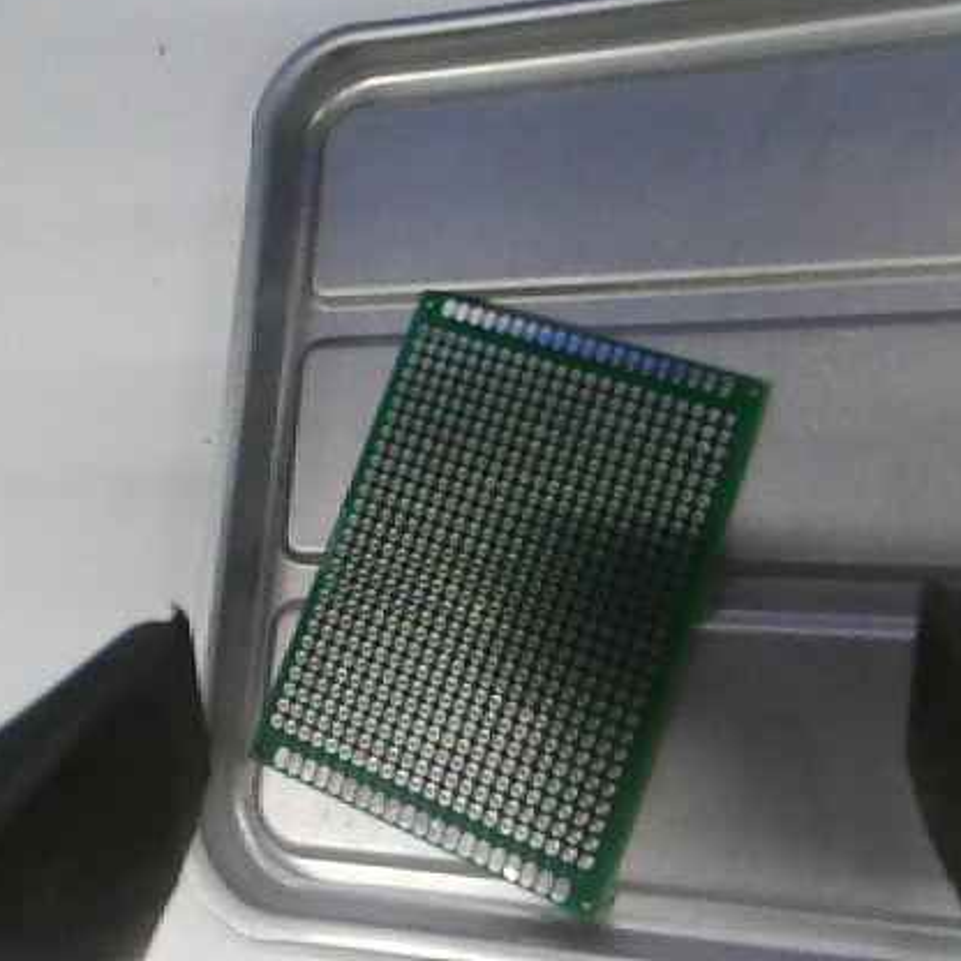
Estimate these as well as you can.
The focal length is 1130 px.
If the hand keeps moving straight where it points, how far until the fingertips are level with the green board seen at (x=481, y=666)? Give it in millimeters. No need to be exact. Write numbers in words. -> fifty-two millimetres
From the jaws, how far left or right is the green board? Give it in millimeters. No need to be exact. Write numbers in words. -> left by eleven millimetres
